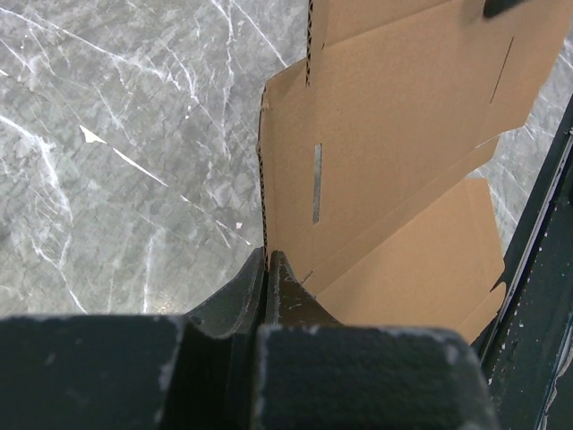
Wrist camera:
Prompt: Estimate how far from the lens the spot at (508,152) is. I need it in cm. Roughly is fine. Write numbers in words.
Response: forty-two centimetres

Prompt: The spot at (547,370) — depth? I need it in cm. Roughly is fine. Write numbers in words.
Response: thirty-six centimetres

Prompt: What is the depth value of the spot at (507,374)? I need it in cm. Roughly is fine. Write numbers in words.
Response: thirty-five centimetres

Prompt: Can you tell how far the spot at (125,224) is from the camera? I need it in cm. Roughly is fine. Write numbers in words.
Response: thirty-one centimetres

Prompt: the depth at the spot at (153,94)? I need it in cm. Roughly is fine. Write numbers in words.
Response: thirty-five centimetres

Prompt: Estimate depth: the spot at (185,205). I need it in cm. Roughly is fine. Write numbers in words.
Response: thirty-three centimetres

